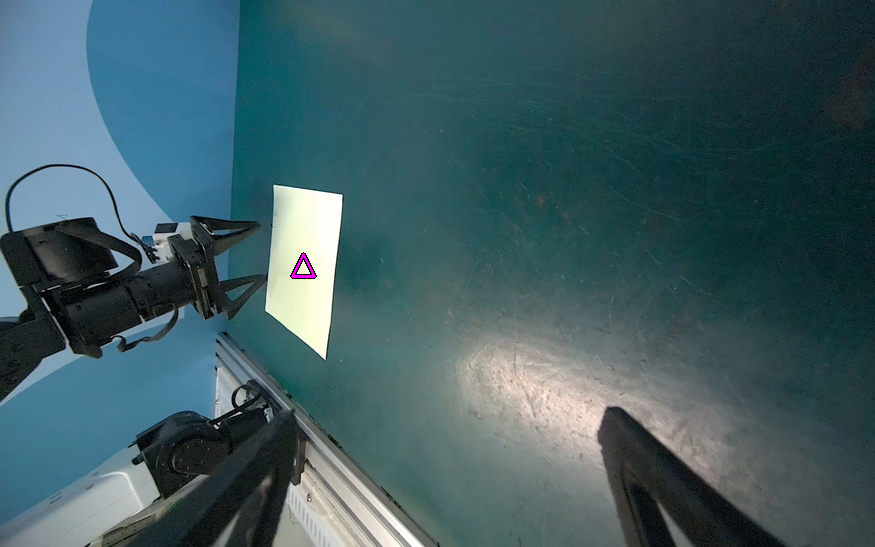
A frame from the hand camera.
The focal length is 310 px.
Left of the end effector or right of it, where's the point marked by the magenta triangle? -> left
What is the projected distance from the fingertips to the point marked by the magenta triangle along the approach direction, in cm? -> 31.9 centimeters
